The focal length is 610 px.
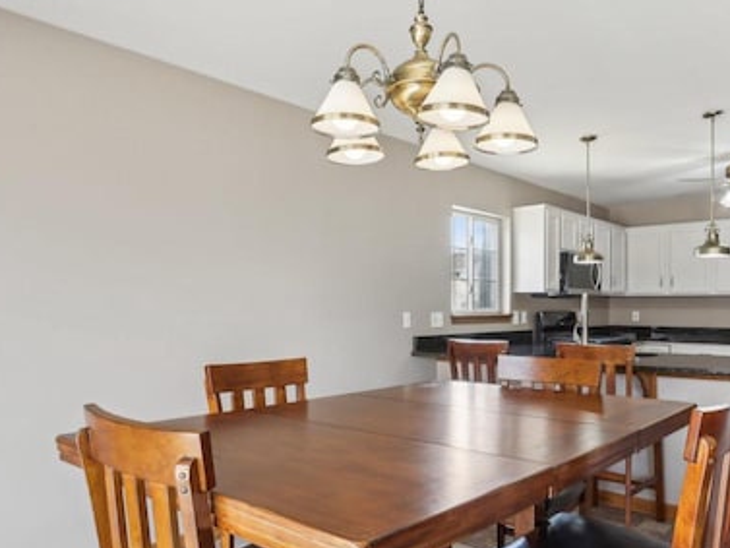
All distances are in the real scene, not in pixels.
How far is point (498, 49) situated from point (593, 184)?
3242 millimetres

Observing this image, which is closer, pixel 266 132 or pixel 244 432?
pixel 244 432

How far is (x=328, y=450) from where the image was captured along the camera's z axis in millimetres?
1494

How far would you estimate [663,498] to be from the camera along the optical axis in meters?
3.15

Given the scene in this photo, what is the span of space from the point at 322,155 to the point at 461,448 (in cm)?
257

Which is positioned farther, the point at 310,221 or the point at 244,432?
the point at 310,221

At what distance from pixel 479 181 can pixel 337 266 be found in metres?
1.72

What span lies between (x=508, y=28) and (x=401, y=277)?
2005 millimetres

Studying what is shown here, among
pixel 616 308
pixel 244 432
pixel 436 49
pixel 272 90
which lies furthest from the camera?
pixel 616 308

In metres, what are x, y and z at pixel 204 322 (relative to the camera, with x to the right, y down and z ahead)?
(-0.81, 0.25, 3.16)

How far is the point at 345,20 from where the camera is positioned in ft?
8.43

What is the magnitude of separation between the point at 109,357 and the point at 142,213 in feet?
2.22

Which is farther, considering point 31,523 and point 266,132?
point 266,132

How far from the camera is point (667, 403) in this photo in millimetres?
2010

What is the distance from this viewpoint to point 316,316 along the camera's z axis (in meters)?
3.68

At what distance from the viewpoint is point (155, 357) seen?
2.97 meters

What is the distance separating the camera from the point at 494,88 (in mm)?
3224

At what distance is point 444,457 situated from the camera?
1.39m

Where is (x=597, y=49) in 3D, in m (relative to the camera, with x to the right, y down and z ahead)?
(1.08, -1.04, 2.77)

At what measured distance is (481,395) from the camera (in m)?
2.27

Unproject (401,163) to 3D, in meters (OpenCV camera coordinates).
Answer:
(0.27, -0.77, 4.30)

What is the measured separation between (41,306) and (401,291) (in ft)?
7.41

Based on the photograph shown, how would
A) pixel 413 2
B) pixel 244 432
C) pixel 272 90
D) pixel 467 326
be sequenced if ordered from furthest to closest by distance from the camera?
1. pixel 467 326
2. pixel 272 90
3. pixel 413 2
4. pixel 244 432
